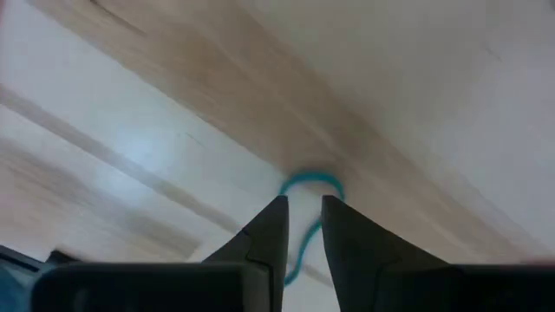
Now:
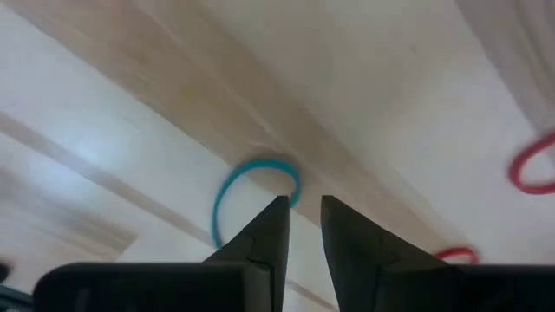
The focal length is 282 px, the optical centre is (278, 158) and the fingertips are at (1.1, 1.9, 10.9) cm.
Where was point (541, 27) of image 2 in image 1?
out of view
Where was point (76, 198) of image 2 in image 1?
[141, 205]
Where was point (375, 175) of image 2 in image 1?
[434, 180]
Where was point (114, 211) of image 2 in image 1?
[177, 217]
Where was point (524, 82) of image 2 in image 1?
out of view
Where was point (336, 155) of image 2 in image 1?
[391, 161]
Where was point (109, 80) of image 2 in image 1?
[175, 102]
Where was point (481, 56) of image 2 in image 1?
out of view
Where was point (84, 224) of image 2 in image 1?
[150, 229]
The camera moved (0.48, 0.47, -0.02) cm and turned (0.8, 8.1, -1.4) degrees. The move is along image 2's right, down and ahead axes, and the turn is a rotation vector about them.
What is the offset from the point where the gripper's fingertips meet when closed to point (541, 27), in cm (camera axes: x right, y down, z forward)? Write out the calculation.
In image 1: out of view, so can't triangulate
Estimated depth ≈ 8.9 cm
Right of the camera = (x - centre x) · depth / focal length = (541 - 278) · 8.9 / 282 = 8.3 cm
Down from the camera = (y - centre y) · depth / focal length = (27 - 158) · 8.9 / 282 = -4.1 cm
Offset = (right, down, depth) - fingertips = (8.3, -4.1, 8.9) - (1.1, 1.9, 10.9) = (7.2, -6.0, -2.0) cm
Between the fingers? no
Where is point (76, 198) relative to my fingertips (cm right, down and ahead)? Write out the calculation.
In image 1: (141, 205)
Lens distortion: small
Without the rotation = (141, 205) rotated by (-0.8, -8.1, 1.4) degrees = (86, 209)
Parallax in y = 209 - 198 = 11 px
Pixels from centre = 209 - 158 = 51 px
Depth = (focal length · move down - pixels from centre · move ahead) / parallax = (282 · 0.47 - 51 · (-0.02)) / 11 = (132.54 - (-1.02)) / 11 = 133.56 / 11 = 12.1 cm
Right of the camera = (x - centre x) · depth / focal length = (76 - 278) · 12.1 / 282 = -8.7 cm
Down from the camera = (y - centre y) · depth / focal length = (198 - 158) · 12.1 / 282 = 1.7 cm
Offset = (right, down, depth) - fingertips = (-8.7, 1.7, 12.1) - (1.1, 1.9, 10.9) = (-9.8, -0.2, 1.2) cm
Between the fingers? no
